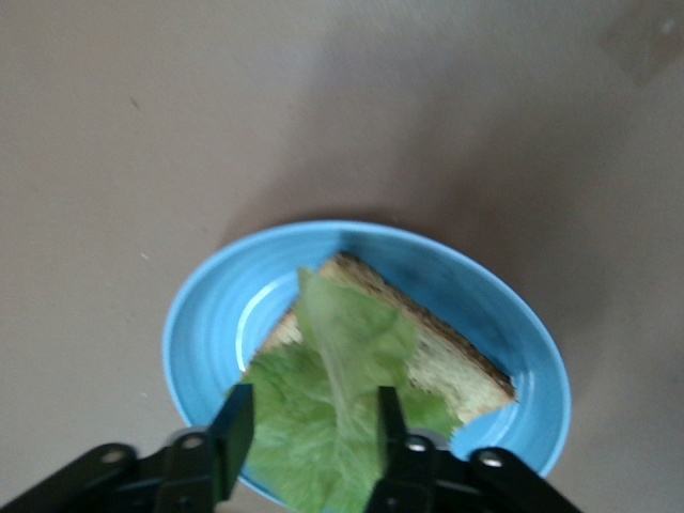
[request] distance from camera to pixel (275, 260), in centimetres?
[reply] About 18.7cm.
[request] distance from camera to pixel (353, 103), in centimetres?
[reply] About 16.4cm.
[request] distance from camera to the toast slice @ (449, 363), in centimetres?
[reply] About 19.3cm.
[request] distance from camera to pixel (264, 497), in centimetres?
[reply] About 29.7cm.
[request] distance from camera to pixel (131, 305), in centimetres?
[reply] About 23.9cm.
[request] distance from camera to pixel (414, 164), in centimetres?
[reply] About 17.0cm.
